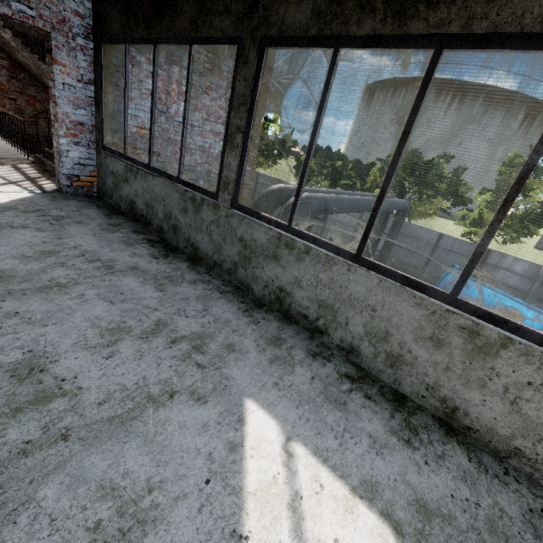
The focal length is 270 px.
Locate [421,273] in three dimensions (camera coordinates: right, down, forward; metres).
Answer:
(9.64, 0.14, 17.48)

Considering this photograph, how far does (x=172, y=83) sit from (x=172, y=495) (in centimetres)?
623

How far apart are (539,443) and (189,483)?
2.11m

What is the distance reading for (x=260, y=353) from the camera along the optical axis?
2.21m

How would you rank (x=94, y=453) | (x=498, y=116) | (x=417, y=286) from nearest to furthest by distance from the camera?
(x=94, y=453)
(x=417, y=286)
(x=498, y=116)

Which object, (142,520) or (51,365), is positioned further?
(51,365)

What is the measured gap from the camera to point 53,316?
80.6 inches

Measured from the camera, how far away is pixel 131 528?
1104 mm

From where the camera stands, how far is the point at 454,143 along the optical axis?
68000mm

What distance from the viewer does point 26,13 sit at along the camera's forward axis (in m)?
3.50

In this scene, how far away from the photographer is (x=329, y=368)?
2.24m

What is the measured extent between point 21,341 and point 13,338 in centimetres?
6

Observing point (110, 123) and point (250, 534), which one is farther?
point (110, 123)

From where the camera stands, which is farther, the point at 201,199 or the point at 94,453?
the point at 201,199

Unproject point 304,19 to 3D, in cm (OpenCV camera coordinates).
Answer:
(25, -195, 210)

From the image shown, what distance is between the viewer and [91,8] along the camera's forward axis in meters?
3.92

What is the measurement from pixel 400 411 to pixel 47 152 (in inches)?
325

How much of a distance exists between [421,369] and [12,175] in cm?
685

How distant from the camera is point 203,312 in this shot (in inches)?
99.3

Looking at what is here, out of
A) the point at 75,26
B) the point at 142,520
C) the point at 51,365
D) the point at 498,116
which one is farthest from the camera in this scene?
the point at 498,116

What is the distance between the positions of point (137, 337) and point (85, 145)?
13.7ft

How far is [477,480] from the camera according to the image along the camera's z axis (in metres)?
1.65

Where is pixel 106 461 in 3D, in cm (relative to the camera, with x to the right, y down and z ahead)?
(-78, 90, 129)
